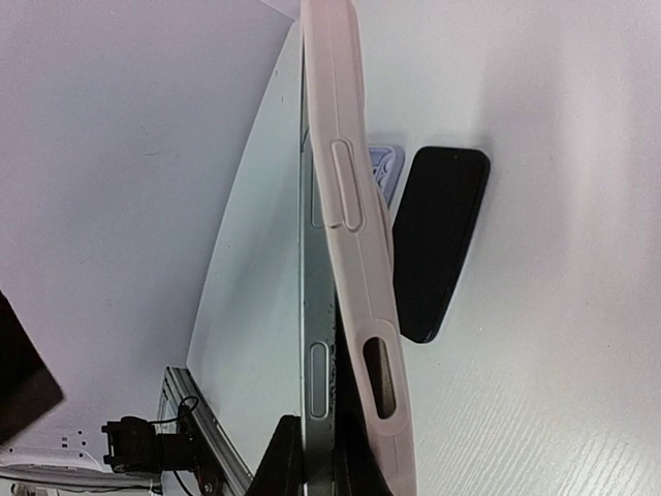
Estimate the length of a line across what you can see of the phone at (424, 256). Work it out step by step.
Actual size ≈ 14.6 cm
Endpoints: (402, 334), (456, 149)
Apparent size = √((456 - 402)² + (334 - 149)²) = 193 px
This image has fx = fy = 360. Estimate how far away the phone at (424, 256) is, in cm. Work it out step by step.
Depth = focal length · actual size / apparent size = 360 · 14.6 / 193 = 27.2 cm
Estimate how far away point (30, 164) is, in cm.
42.4
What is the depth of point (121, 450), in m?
0.385
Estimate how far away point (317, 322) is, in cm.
7.6
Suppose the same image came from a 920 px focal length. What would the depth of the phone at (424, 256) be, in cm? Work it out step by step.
Depth = focal length · actual size / apparent size = 920 · 14.6 / 193 = 69.6 cm
